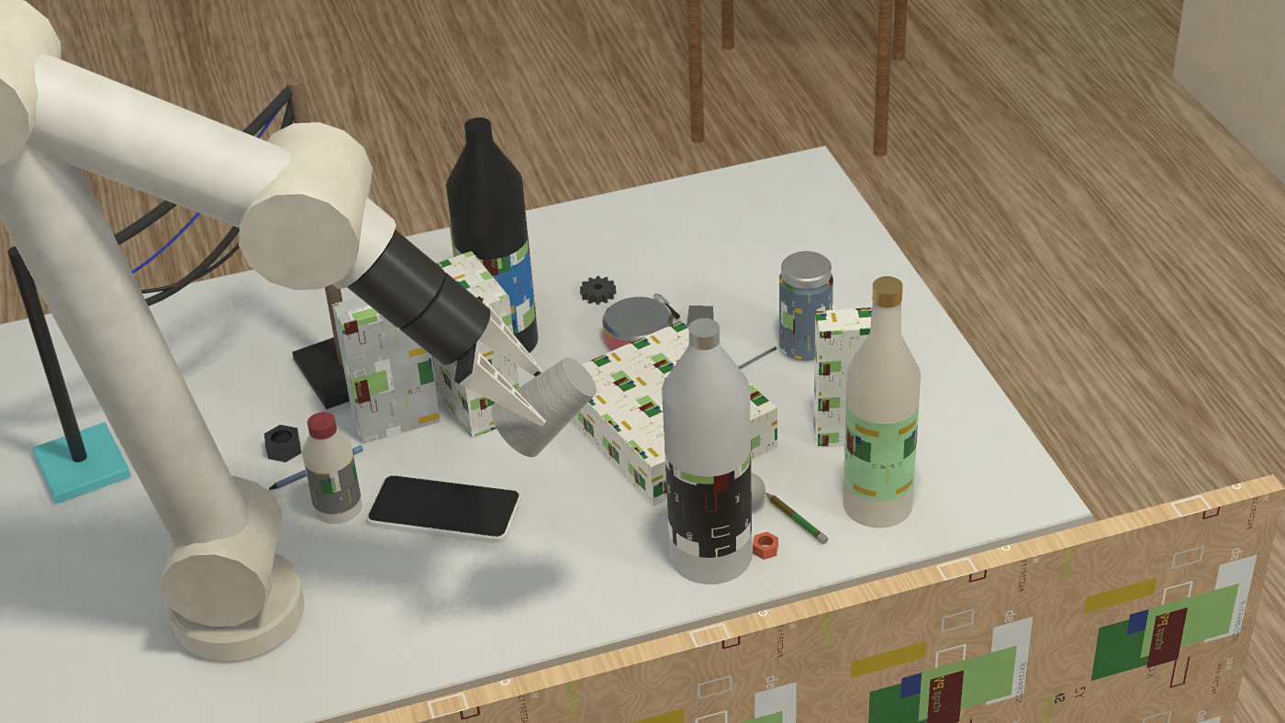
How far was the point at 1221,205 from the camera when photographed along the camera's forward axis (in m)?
3.80

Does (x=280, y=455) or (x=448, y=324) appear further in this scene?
(x=280, y=455)

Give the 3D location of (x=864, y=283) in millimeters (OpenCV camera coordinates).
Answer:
(278, -97, 2435)

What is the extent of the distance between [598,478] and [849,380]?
33.5 centimetres

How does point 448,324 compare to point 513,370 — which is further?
point 513,370

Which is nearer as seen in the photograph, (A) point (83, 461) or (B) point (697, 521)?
(B) point (697, 521)

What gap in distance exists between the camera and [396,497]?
7.085 ft

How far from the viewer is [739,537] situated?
201.9 centimetres

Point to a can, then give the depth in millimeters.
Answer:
[633, 320], 2342 millimeters

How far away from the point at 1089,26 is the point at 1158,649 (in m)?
2.78

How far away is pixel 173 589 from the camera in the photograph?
1.94 m

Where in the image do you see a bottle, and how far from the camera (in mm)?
(494, 222), 2217 mm

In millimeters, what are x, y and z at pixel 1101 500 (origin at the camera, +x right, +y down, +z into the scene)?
(751, 227, 3179)

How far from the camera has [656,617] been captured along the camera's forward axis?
201.4 cm

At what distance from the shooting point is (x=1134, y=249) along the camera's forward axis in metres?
3.70

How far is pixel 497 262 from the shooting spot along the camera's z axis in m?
2.25

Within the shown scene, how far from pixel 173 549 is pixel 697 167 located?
219.9 centimetres

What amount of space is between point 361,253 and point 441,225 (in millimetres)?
2149

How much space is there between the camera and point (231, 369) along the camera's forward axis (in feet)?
7.74
